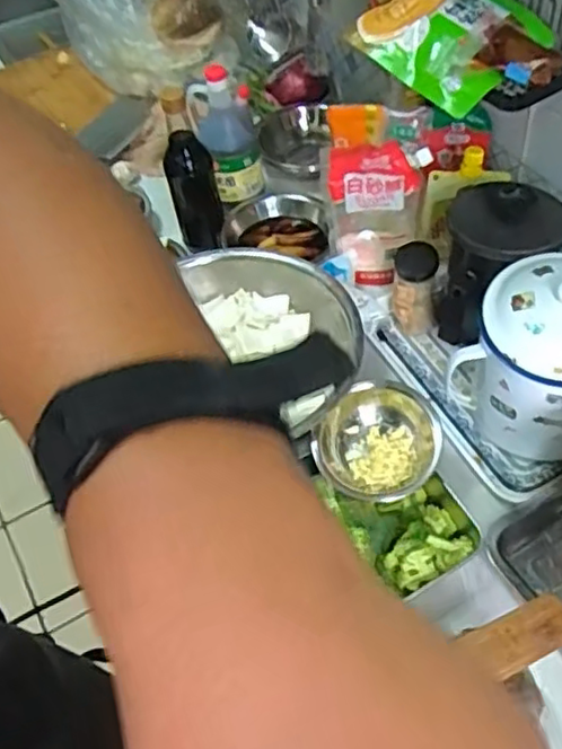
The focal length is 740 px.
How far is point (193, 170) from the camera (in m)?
1.006
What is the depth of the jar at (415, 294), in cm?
92.7
